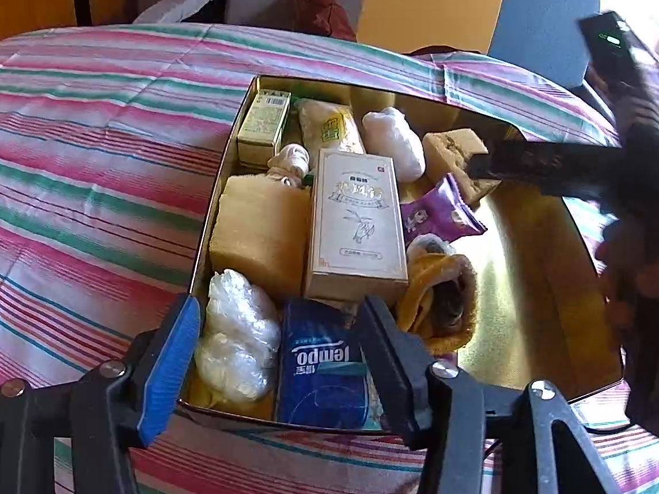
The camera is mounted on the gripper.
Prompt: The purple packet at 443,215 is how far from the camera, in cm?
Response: 22.1 cm.

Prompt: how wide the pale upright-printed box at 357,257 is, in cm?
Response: 5.2 cm.

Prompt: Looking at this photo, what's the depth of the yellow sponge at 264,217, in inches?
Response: 8.4 in.

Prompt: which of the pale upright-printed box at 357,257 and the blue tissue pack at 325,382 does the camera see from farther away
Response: The pale upright-printed box.

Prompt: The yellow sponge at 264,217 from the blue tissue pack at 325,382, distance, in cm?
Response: 10.1 cm.

